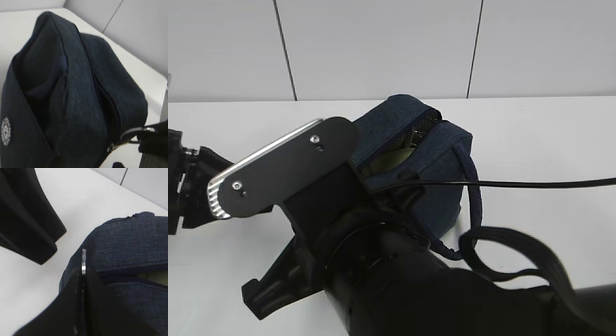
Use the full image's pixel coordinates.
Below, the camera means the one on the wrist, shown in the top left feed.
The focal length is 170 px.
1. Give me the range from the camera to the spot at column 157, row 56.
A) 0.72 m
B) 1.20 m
A
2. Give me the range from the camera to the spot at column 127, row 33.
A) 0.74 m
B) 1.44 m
A
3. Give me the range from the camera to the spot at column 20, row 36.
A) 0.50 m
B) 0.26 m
A
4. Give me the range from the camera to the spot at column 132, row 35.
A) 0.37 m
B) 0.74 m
B
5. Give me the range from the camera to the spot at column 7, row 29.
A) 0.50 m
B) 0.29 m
A
